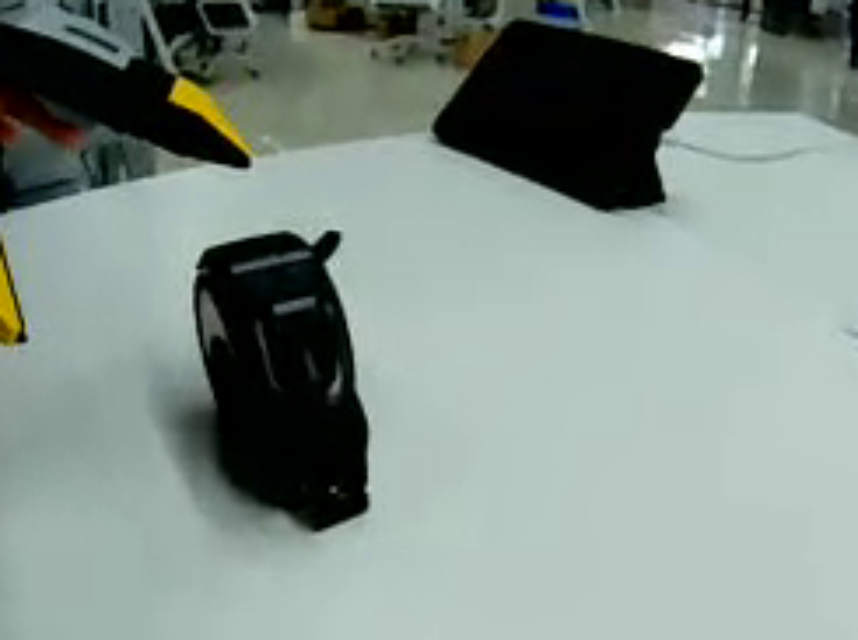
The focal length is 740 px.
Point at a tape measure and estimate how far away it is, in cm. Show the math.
Position in the image: (285, 379)
Edges: (259, 235), (303, 522)
Size in the image = sqrt((303 - 259)**2 + (522 - 235)**2) = 290 px
Real size ~ 10.8 cm
Depth = focal length * real size / size in the image = 740 * 10.8 / 290 = 27.6 cm
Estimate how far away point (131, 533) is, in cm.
26.7
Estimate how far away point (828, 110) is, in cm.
354.3
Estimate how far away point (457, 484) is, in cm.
29.2
